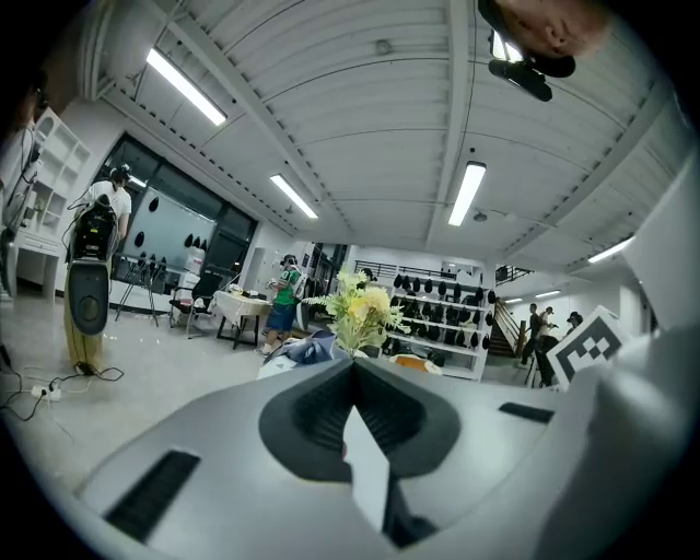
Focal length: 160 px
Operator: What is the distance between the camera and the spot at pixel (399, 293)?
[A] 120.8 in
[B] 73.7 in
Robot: [A]
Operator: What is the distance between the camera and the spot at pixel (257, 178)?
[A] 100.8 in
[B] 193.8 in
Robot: [A]
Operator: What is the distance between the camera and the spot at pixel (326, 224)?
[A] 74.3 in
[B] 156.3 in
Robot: [B]
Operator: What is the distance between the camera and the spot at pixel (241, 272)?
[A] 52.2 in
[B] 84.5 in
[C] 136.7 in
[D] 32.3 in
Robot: [C]
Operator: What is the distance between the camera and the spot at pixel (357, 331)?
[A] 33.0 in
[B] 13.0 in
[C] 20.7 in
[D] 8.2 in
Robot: [B]
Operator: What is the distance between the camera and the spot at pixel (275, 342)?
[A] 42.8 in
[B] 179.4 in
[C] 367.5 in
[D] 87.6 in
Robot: [D]
